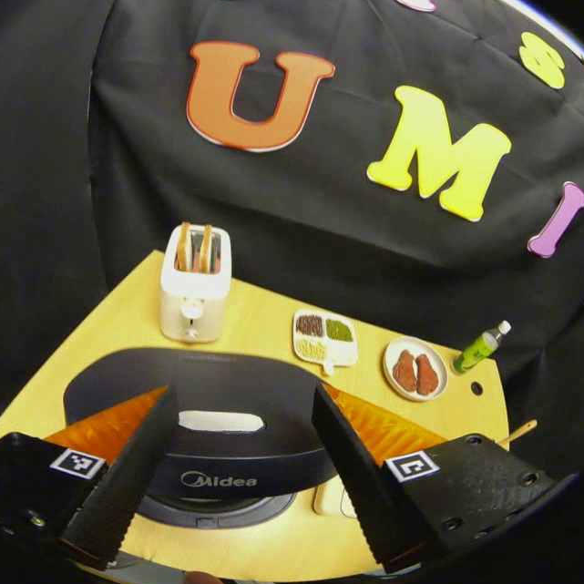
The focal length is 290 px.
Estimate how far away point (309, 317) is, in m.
0.62
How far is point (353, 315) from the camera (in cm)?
79.1
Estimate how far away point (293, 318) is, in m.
0.61
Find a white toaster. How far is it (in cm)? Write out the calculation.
Position in the image: (196, 288)
Opposite edges: (161, 280), (230, 286)
Span in pixels = √((230 - 161)² + (286 - 280)²) = 69 px
Real span ≈ 10.9 cm
Distance = focal length × real span / span in pixels = 290 × 10.9 / 69 = 45.8 cm
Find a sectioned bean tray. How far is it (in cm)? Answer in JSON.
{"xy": [321, 329], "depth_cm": 60.1}
